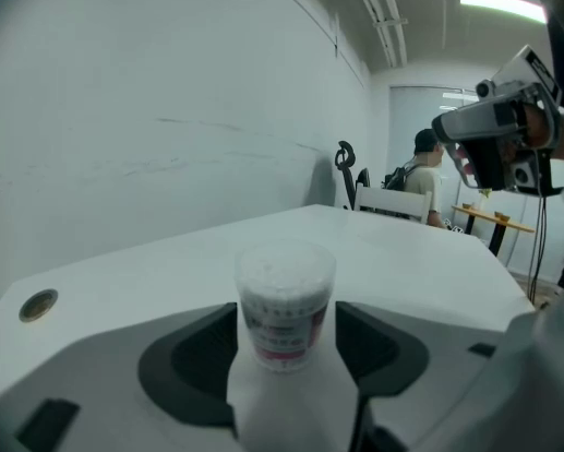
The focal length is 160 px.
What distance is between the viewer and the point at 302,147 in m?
0.98

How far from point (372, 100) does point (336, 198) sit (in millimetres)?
2028

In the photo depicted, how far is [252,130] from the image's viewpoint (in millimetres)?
676

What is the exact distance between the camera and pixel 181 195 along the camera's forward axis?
1.712 feet

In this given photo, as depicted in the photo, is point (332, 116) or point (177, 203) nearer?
point (177, 203)

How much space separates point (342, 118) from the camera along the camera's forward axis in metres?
1.33

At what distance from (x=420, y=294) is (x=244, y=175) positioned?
71.5 centimetres

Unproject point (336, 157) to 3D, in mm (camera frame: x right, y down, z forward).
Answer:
(399, -506, 1121)

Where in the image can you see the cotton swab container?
[284,295]

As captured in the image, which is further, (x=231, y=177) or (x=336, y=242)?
(x=231, y=177)

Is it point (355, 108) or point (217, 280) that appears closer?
point (217, 280)

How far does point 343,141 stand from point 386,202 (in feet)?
1.91

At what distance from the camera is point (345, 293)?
0.589ft

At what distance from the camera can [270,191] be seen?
0.84 metres

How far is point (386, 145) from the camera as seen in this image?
2.11 metres

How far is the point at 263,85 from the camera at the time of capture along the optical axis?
2.123 feet

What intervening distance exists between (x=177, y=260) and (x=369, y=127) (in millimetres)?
2843

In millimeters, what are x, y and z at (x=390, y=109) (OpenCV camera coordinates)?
(1655, -1820, 1930)
